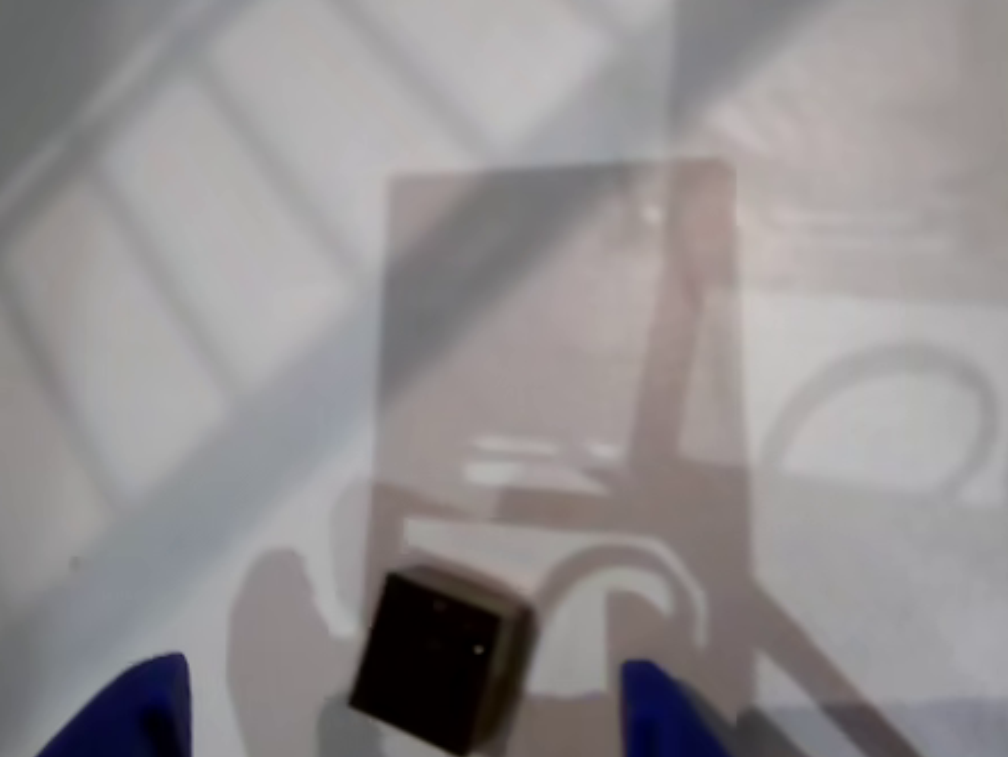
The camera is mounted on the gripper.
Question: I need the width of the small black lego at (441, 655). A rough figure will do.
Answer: 2 cm

